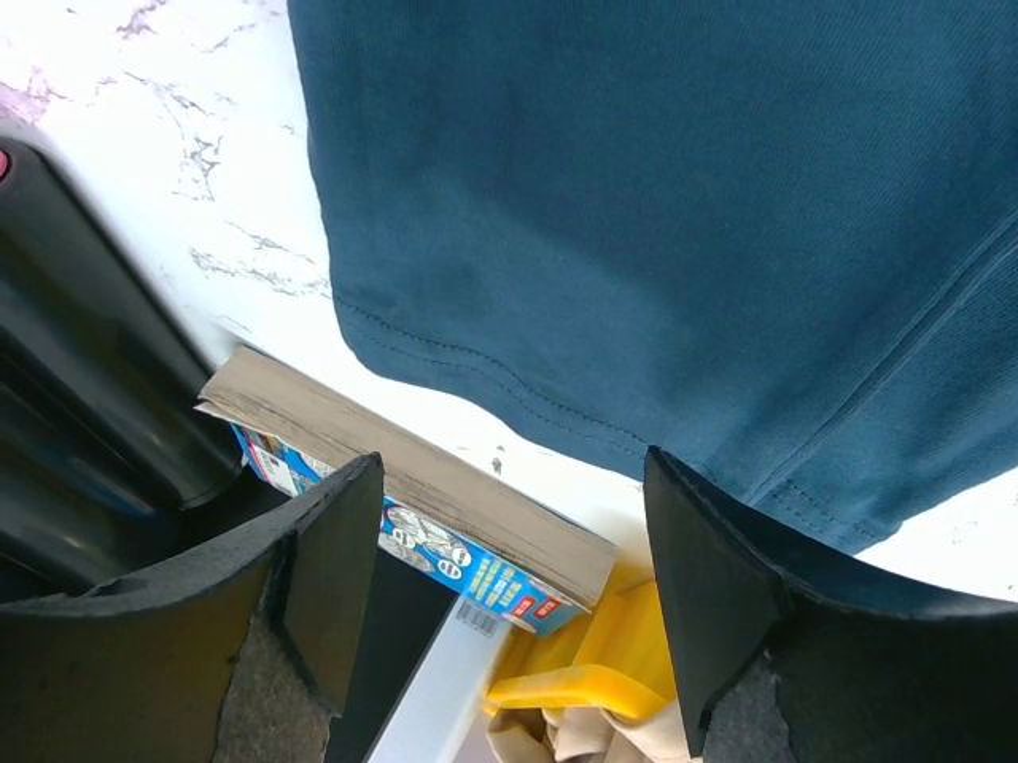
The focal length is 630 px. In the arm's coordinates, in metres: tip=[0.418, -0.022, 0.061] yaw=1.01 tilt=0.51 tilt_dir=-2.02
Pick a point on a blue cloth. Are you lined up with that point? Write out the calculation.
Blue cloth: pixel (708, 231)
Going straight down, the gripper lands at: (581, 351)
Gap right in the image ≈ 0.024 m
Gap up in the image ≈ 0.049 m
Image right, in the arm's axes = (cos(yaw), sin(yaw)) = (cos(1.01), sin(1.01)) = (0.532, 0.847)
Image up, in the arm's axes = (-sin(yaw), cos(yaw)) = (-0.847, 0.532)
Move = gap right × image right + gap up × image up = 0.024 × (0.532, 0.847) + 0.049 × (-0.847, 0.532) = (-0.029, 0.046) m
Goal = tip + move = (0.418, -0.022) + (-0.029, 0.046) = (0.389, 0.024) m
Length of the move = √((-0.029)² + 0.046²) = 0.054 m
Lined up (within 0.02 m)? 0.054 ≥ 0.02, so no
